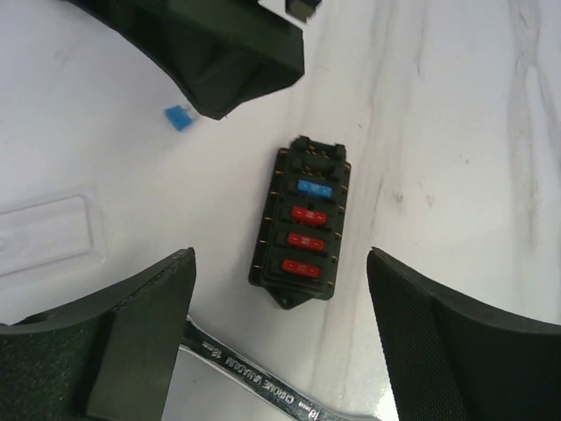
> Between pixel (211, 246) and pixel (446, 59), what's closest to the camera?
pixel (211, 246)
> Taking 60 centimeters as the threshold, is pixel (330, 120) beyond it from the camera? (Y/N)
N.
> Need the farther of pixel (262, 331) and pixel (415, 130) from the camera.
pixel (415, 130)
